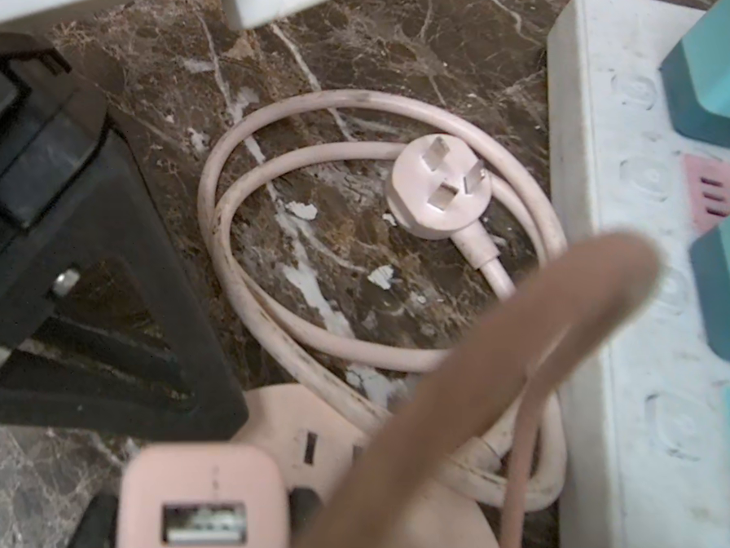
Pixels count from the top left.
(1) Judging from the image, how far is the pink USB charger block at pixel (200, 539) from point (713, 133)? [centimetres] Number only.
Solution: 23.8
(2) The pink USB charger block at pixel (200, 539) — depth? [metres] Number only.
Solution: 0.070
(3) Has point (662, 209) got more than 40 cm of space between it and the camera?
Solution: Nope.
